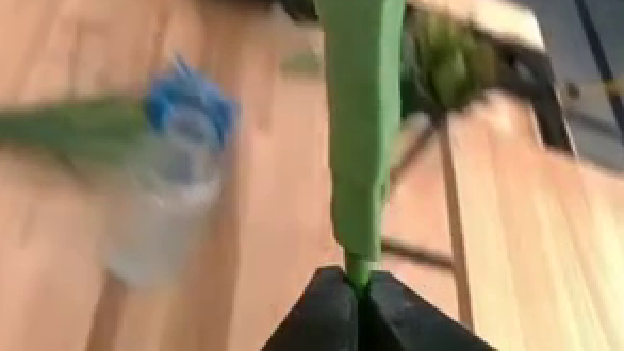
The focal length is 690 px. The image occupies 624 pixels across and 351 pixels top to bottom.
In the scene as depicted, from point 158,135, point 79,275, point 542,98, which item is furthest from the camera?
point 542,98

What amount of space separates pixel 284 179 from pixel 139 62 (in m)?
0.154

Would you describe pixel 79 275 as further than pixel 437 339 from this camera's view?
Yes

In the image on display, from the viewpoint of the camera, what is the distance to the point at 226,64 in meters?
0.606

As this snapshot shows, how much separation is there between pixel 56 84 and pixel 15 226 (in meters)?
0.130

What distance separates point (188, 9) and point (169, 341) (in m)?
0.325

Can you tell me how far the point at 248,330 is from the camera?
1.503ft

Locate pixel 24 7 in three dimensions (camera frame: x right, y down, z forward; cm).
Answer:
(-23.1, -13.5, 54.6)

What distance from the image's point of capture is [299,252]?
517mm

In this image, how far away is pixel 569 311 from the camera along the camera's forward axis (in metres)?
0.378

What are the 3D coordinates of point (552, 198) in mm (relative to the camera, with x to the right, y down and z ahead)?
(150, 15, 432)

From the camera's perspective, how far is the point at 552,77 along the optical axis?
782 mm

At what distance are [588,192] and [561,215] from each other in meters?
0.041

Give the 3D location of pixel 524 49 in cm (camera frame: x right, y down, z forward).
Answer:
(24.6, -14.6, 79.9)

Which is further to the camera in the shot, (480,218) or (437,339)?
(480,218)

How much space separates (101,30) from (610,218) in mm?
413

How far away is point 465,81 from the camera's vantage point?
0.587m

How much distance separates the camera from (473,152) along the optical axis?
0.427 m

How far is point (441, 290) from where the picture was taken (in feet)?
1.817

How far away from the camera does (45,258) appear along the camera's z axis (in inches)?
16.88

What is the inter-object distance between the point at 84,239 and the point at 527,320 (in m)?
0.278

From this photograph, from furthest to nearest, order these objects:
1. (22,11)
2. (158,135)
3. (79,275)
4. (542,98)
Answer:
(542,98)
(22,11)
(79,275)
(158,135)

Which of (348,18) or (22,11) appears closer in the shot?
(348,18)
